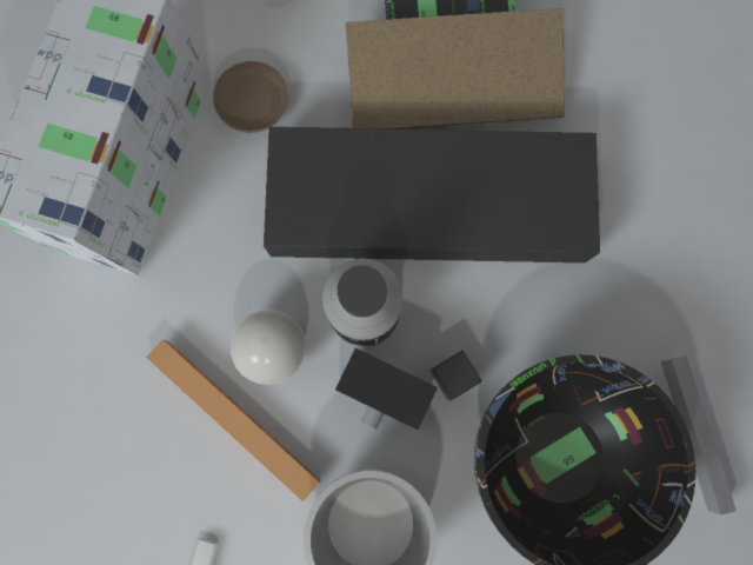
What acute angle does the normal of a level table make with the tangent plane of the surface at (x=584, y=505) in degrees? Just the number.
52
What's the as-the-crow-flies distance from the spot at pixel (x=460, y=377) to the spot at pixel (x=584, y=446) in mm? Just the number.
104
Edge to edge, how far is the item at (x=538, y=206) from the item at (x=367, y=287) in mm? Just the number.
15
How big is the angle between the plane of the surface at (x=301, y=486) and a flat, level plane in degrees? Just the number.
0
